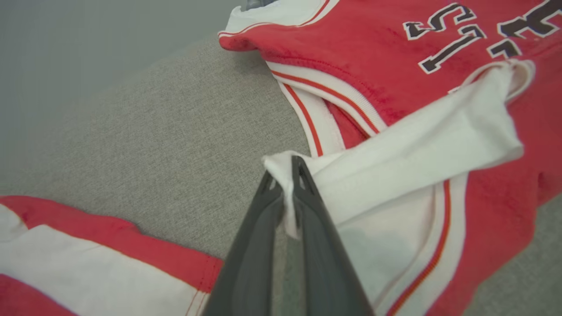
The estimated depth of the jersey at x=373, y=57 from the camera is 0.169 m.
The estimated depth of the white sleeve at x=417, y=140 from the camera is 0.109 m.
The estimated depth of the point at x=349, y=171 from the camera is 0.109 m.
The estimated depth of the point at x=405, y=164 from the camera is 0.106 m.
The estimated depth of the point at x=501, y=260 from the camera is 0.103 m.
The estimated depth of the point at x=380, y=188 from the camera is 0.105 m.
